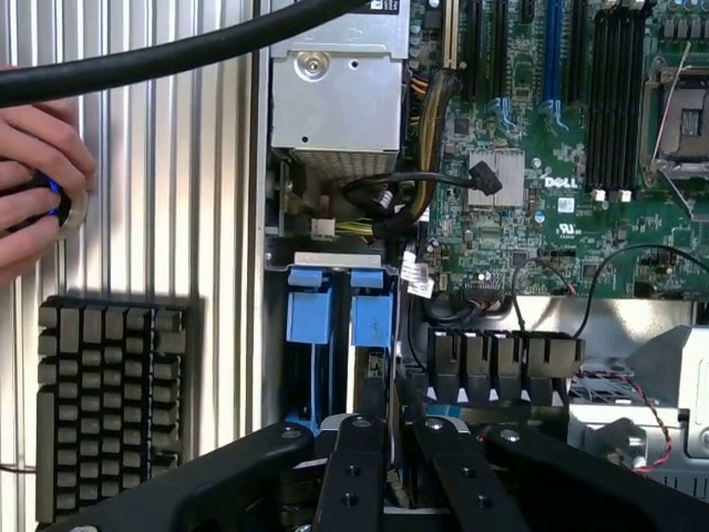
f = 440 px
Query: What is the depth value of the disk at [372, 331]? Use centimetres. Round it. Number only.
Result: 23
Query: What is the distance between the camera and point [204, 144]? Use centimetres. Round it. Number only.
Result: 38
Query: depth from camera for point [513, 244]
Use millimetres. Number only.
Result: 359
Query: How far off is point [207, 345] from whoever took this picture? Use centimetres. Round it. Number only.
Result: 38
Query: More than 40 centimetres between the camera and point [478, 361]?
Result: no
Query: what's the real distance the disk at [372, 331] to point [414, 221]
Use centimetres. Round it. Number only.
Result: 10
